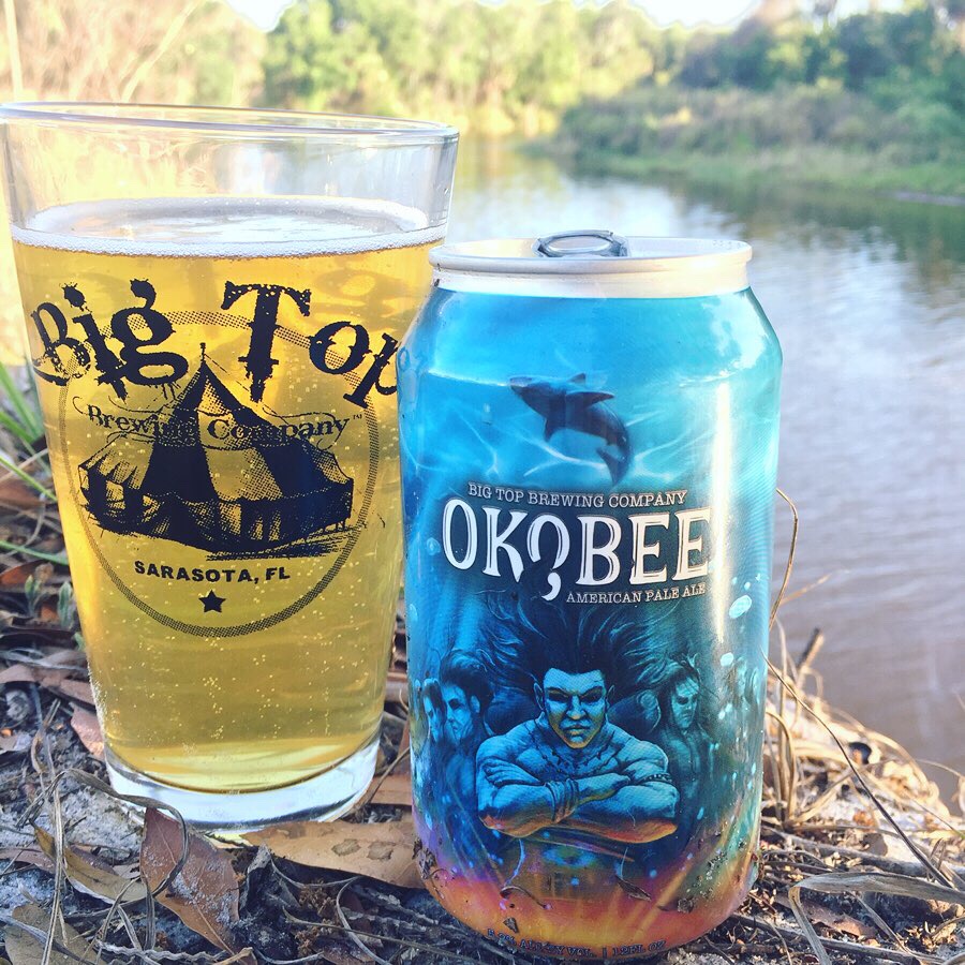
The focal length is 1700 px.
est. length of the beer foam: 8 cm
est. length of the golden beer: 11 cm
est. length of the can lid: 5 cm
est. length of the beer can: 12 cm
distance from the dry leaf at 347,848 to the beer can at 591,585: 9 cm
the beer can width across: 6 cm
